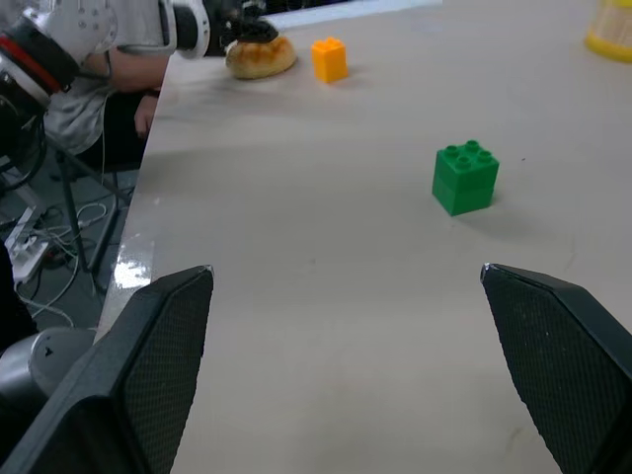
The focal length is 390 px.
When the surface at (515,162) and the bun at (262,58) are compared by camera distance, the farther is the bun at (262,58).
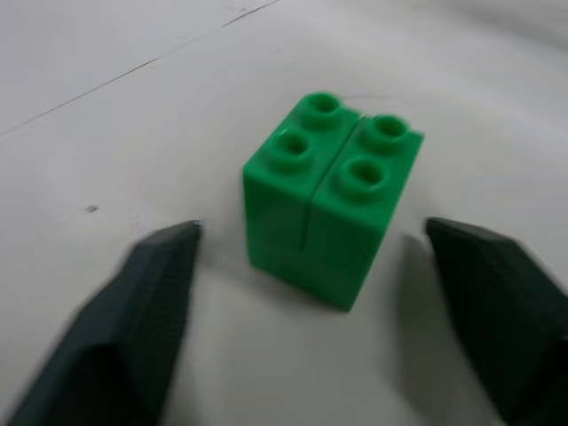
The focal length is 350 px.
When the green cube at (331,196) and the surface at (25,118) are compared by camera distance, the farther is the surface at (25,118).
